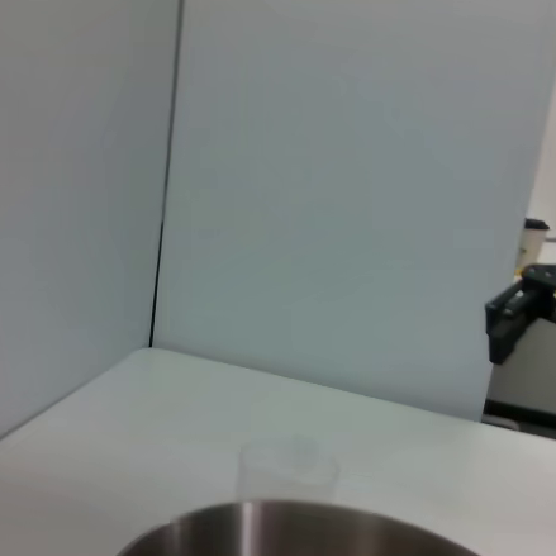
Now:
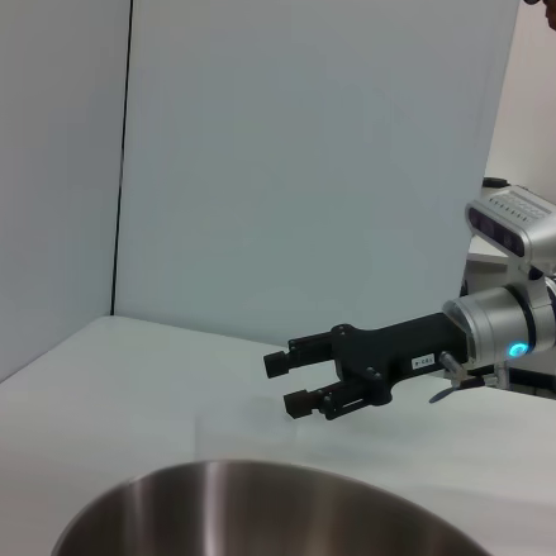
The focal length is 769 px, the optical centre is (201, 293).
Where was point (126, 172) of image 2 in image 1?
[168, 209]
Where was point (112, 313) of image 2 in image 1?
[150, 345]
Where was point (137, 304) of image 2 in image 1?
[175, 335]
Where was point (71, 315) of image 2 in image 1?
[112, 347]
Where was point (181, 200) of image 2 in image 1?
[222, 237]
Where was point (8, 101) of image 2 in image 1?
[62, 141]
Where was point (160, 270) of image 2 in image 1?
[199, 305]
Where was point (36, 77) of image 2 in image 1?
[89, 118]
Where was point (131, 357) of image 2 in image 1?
[169, 390]
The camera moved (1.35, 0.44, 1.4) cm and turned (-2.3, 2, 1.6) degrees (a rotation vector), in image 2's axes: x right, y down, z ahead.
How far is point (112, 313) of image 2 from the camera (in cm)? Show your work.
In image 1: (150, 345)
Lens distortion: small
Without the rotation = (150, 345) rotated by (2.3, -2, -1.6) degrees = (124, 316)
Shift in x = 124 - 112 = 12 px
Pixels from centre = 124 - 201 = -77 px
Depth = (focal length * move right - pixels from centre * move ahead) / shift = (769 * 1.35 - (-77) * 1.4) / 12 = (1038.15 - (-107.8)) / 12 = 1145.95 / 12 = 95.5 cm
